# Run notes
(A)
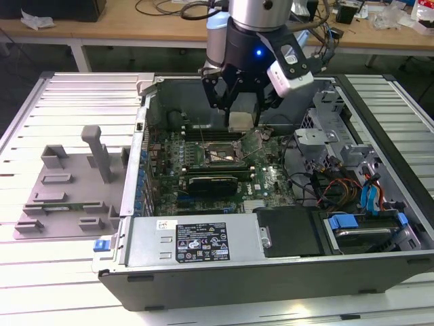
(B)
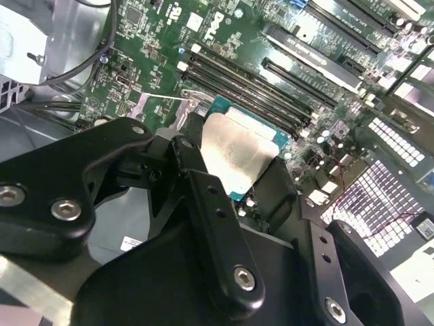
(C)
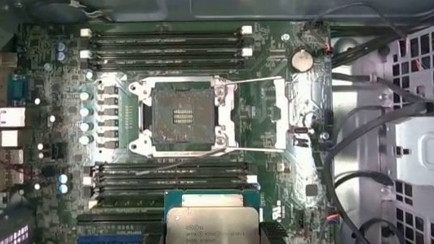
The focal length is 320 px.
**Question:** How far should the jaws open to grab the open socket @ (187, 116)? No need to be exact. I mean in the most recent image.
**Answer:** Just about 0.09 metres.

